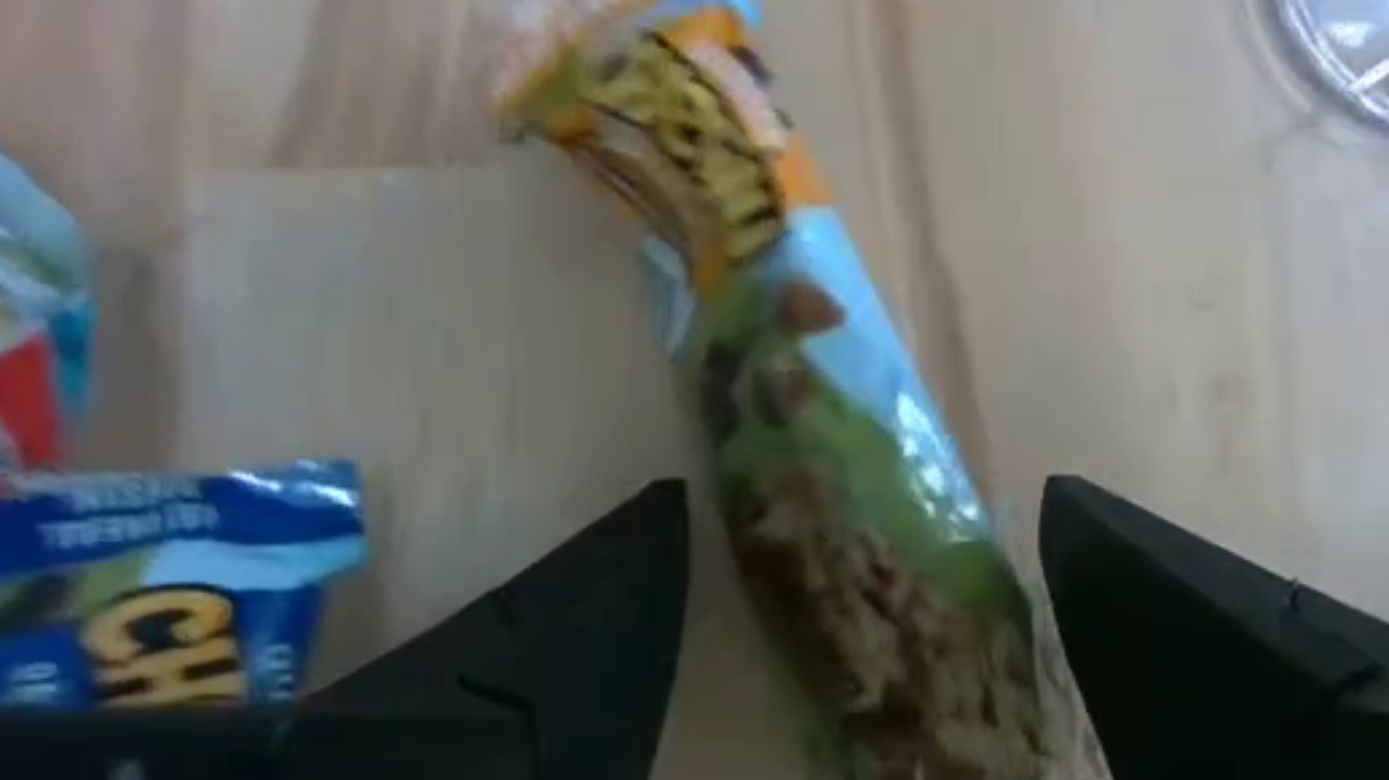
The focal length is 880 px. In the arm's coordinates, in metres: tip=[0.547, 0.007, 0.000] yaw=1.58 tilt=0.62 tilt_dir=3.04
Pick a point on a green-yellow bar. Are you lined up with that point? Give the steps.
Green-yellow bar: at (821, 473)
Where the gripper would land if lowered vertically: (886, 524)
Offset right in the picture ≈ -0.009 m
Offset up in the picture ≈ 0.004 m
Picture right, in the arm's axes = (cos(yaw), sin(yaw)) = (cos(1.58), sin(1.58)) = (-0.009, 1.000)
Picture up, in the arm's axes = (-sin(yaw), cos(yaw)) = (-1.000, -0.009)
Move = offset right * picture right + offset up * picture up = -0.009 * (-0.009, 1.000) + 0.004 * (-1.000, -0.009) = (-0.004, -0.009) m
New position = tip + move = (0.547, 0.007) + (-0.004, -0.009) = (0.543, -0.002) m
Length of the move = sqrt((-0.004)^2 + (-0.009)^2) = 0.010 m
Lined up (within 0.02 m)? 0.010 < 0.02, so yes
